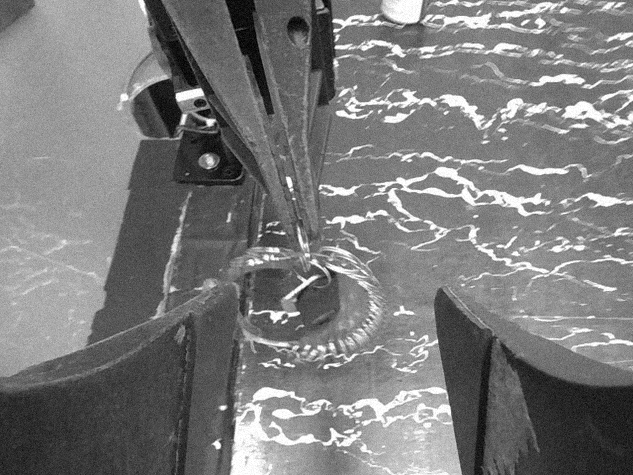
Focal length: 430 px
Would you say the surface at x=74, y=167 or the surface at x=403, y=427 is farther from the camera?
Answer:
the surface at x=74, y=167
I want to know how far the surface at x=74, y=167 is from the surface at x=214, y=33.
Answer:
about 368 mm
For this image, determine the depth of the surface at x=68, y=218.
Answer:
about 425 mm
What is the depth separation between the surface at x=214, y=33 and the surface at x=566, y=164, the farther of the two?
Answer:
about 283 mm
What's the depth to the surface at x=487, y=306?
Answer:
about 362 mm
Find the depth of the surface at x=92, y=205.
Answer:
about 431 mm
